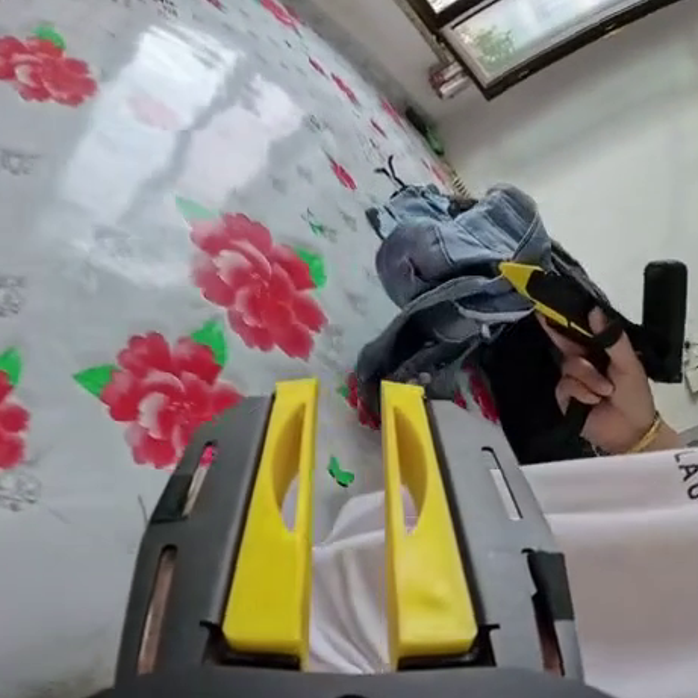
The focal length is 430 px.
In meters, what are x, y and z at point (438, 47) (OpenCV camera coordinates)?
(0.414, -1.459, 1.750)

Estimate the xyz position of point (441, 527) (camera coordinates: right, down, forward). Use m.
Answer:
(0.018, 0.034, 0.076)

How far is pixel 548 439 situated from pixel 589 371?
1.891 feet

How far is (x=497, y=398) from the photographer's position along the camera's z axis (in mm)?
868

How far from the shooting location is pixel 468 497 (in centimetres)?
8.2

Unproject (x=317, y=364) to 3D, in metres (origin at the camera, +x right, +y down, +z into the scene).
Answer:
(-0.031, 0.014, 0.416)

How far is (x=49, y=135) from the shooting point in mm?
279

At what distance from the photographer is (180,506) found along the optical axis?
7.8 centimetres

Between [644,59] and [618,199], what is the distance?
0.808 m

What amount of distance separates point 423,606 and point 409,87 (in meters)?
2.278

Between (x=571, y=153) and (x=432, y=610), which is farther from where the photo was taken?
(x=571, y=153)

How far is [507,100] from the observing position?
190.1 cm

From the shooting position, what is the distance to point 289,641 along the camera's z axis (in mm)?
57

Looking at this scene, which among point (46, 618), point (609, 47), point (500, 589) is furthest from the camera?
point (609, 47)

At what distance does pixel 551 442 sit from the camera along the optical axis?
82.2 cm

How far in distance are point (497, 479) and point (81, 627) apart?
8.12 inches

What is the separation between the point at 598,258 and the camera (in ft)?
5.665

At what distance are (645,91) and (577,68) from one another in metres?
0.360

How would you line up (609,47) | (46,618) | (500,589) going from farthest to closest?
(609,47), (46,618), (500,589)

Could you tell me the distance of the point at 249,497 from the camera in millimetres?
82

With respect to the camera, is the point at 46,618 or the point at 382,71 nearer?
the point at 46,618

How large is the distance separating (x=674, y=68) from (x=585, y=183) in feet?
2.740

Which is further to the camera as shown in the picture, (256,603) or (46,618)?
(46,618)
